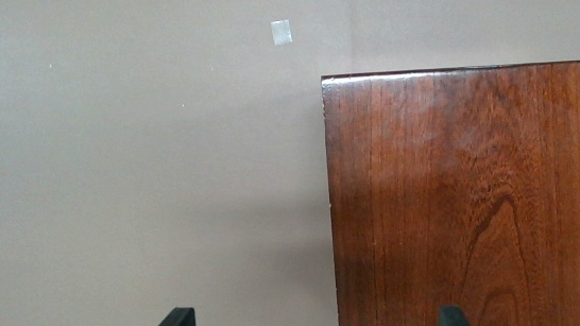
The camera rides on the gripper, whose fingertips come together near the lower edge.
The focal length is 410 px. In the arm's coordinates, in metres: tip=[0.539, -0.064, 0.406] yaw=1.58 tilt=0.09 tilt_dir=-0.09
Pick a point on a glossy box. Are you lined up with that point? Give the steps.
Glossy box: pixel (472, 225)
Spot straight below the gripper: (333, 197)
Offset right in the picture ~ 0.125 m
Offset up in the picture ~ -0.029 m
Picture right, in the arm's axes = (cos(yaw), sin(yaw)) = (cos(1.58), sin(1.58)) = (-0.009, 1.000)
Picture up, in the arm's axes = (-sin(yaw), cos(yaw)) = (-1.000, -0.009)
Move = offset right * picture right + offset up * picture up = 0.125 * (-0.009, 1.000) + (-0.029) * (-1.000, -0.009) = (0.028, 0.125) m
Goal = tip + move = (0.539, -0.064) + (0.028, 0.125) = (0.567, 0.061) m
Length of the move = sqrt(0.028**2 + 0.125**2) = 0.128 m
Lined up (within 0.02 m)? 0.128 >= 0.02, so no
